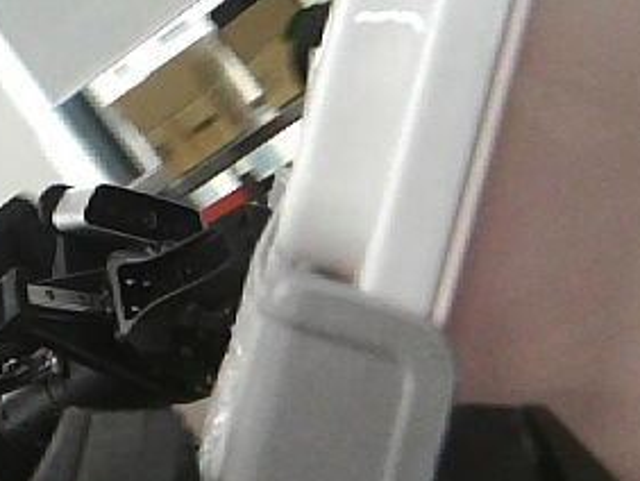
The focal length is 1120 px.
the spot at pixel column 23, row 346-the spot at pixel column 327, row 207 closer to camera = The spot at pixel column 327, row 207.
distance camera to the spot at pixel column 14, row 323 = 45.8 cm.
range the spot at pixel column 275, row 343 to the spot at pixel column 518, row 91 = 3.7 cm.
the spot at pixel column 275, row 343 camera depth = 9.1 cm.
camera range to the spot at pixel column 638, row 200 = 12.0 cm.
the spot at pixel column 518, row 91 observed depth = 10.9 cm.
the spot at pixel column 629, row 189 camera range = 11.9 cm.
